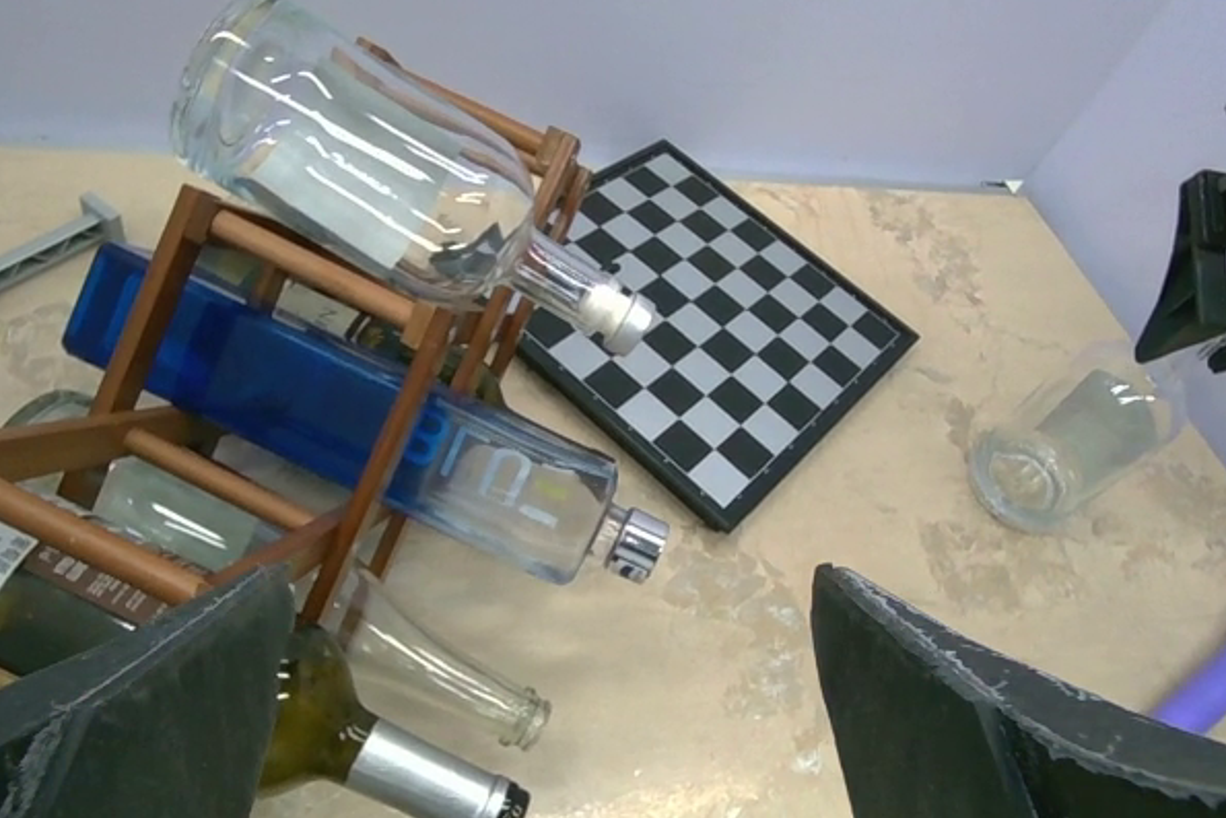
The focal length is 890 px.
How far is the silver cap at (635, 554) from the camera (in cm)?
43.2
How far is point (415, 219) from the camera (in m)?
0.409
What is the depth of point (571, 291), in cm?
44.7
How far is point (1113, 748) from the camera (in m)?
0.072
